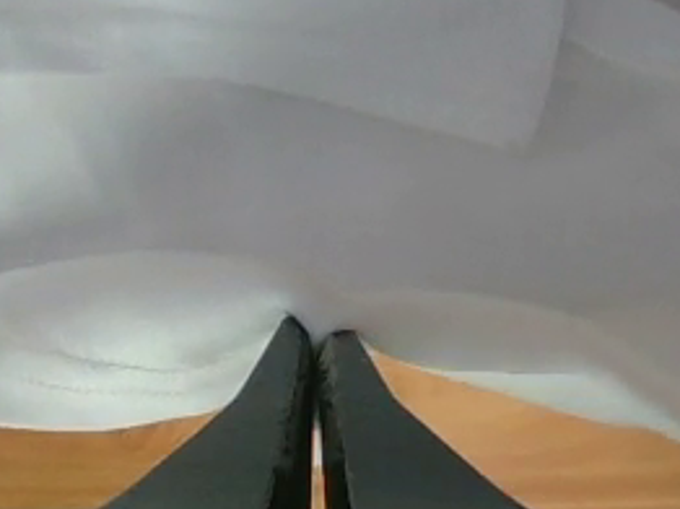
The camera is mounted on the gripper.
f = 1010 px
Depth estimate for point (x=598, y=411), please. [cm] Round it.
22 cm
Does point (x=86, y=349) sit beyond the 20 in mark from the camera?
no
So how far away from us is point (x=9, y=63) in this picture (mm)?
274 mm
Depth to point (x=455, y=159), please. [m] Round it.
0.24 m
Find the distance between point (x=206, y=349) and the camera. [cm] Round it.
20 cm
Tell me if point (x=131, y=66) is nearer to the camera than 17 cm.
no
